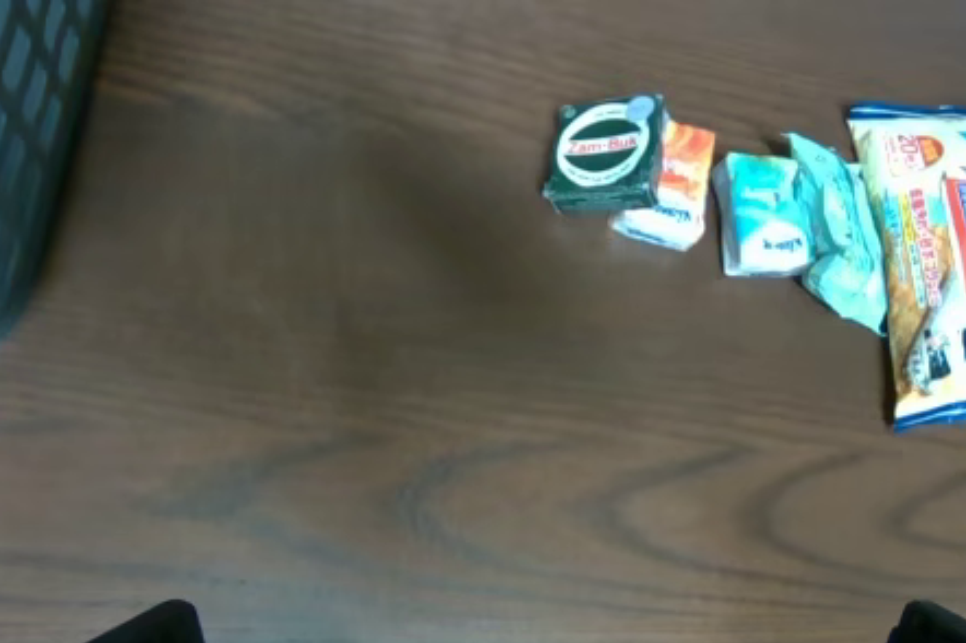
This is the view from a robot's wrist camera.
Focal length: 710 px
How wide is the small green pack located at (606, 154) from the gripper's point of view, in mm? Roughly is fine.
64 mm
